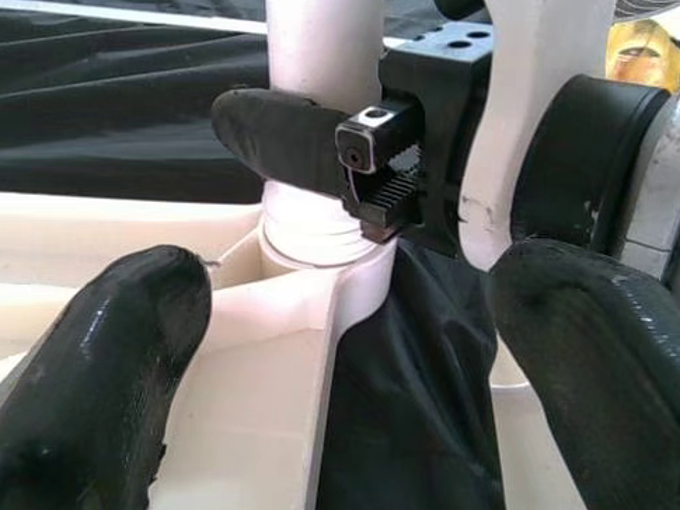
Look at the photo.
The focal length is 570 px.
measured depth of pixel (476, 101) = 12 centimeters
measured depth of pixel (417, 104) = 13 centimeters
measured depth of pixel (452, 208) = 14 centimeters
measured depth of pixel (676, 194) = 11 centimeters
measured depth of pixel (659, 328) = 7 centimeters
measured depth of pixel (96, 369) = 6 centimeters
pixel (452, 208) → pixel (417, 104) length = 3 centimeters
